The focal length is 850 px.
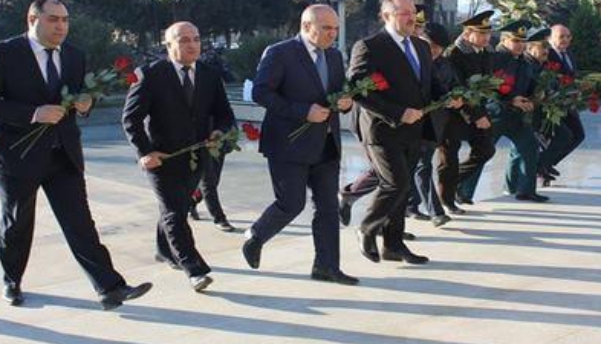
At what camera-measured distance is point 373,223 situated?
18.8 feet

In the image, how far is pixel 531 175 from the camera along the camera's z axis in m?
7.81

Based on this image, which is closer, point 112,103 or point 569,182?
point 569,182

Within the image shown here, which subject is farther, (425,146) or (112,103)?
(112,103)

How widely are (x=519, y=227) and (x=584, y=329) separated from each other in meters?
2.49

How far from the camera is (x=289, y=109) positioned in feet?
17.1

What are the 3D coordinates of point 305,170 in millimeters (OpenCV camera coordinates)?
(30, -10, 5376)

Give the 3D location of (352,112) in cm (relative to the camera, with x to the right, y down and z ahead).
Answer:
(37, -43, 608)

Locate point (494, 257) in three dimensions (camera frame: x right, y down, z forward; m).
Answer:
(1.36, 0.60, 5.94)

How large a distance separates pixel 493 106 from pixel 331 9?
10.0 feet

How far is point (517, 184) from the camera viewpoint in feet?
26.4

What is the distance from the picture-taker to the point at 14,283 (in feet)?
16.9

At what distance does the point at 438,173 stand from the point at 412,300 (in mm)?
2315

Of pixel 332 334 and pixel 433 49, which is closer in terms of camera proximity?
pixel 332 334

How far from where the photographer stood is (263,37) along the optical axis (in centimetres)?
3512

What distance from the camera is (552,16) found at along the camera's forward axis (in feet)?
141

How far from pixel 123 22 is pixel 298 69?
146ft

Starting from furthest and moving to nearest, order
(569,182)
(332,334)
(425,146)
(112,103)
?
(112,103), (569,182), (425,146), (332,334)

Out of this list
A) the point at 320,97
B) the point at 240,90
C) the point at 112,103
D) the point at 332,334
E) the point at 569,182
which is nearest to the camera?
the point at 332,334

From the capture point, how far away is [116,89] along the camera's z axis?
5.05 metres

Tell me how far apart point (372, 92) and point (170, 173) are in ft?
4.56

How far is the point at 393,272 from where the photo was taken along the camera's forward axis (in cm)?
561

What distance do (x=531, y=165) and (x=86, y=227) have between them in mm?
4448
